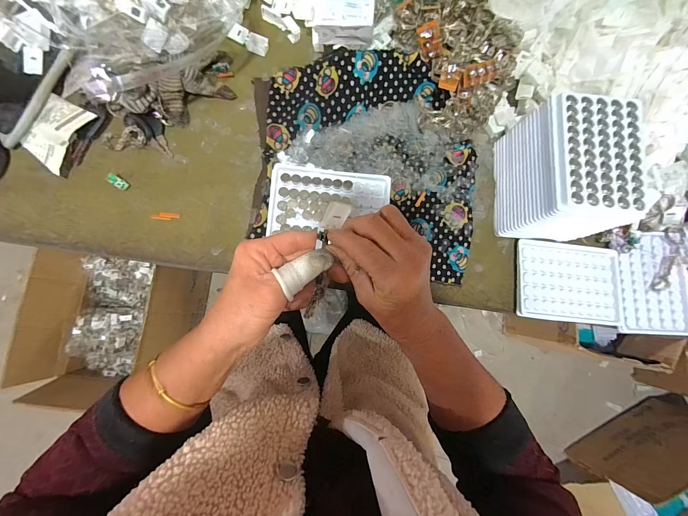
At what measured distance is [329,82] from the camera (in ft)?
1.199

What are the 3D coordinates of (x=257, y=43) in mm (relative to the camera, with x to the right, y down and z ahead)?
(-113, -279, 395)

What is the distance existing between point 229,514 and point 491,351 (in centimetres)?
105.7

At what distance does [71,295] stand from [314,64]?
0.865m

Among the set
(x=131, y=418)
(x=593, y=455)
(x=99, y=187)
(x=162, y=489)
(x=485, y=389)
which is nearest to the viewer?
(x=162, y=489)

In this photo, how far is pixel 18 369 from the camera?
0.696 metres

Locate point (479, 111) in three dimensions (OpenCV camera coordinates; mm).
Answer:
(172, -185, 384)

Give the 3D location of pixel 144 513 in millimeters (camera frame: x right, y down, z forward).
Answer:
(-116, 149, 177)

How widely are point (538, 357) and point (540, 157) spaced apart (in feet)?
3.271

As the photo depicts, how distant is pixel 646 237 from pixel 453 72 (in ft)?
1.079

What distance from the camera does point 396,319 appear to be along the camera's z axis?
9.91 inches

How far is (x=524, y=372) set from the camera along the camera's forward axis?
3.472 ft

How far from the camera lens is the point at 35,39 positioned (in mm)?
340

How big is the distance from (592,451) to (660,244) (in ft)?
3.181

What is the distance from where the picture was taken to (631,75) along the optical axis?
347 millimetres

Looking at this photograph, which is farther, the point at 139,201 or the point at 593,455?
the point at 593,455

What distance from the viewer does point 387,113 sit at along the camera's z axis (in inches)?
15.26

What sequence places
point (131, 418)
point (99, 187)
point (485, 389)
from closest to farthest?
point (131, 418) < point (485, 389) < point (99, 187)

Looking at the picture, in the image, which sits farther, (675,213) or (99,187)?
(675,213)

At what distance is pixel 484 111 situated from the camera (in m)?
0.384

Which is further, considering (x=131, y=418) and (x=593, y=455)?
(x=593, y=455)

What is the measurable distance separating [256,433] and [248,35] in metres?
0.455

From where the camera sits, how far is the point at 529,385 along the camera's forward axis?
1057mm
